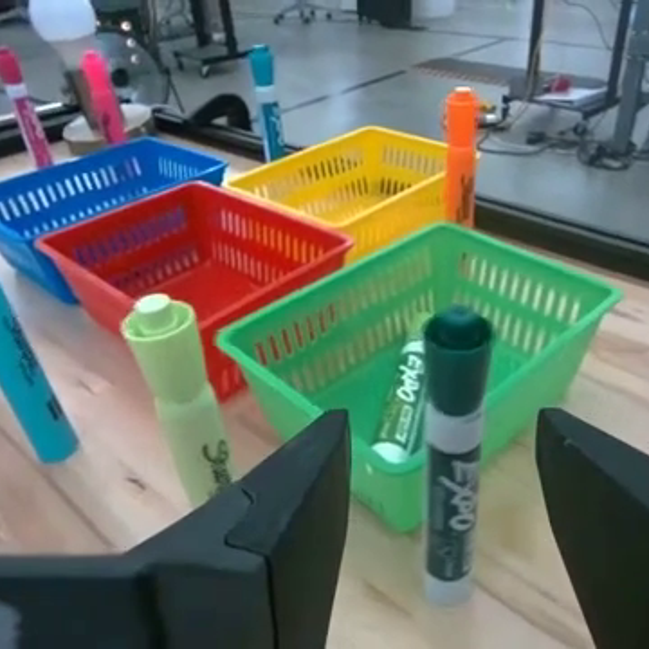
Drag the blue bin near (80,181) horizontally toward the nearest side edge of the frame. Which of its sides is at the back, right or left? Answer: right
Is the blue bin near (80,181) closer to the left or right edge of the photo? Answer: left
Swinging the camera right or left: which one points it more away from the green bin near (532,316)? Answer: left
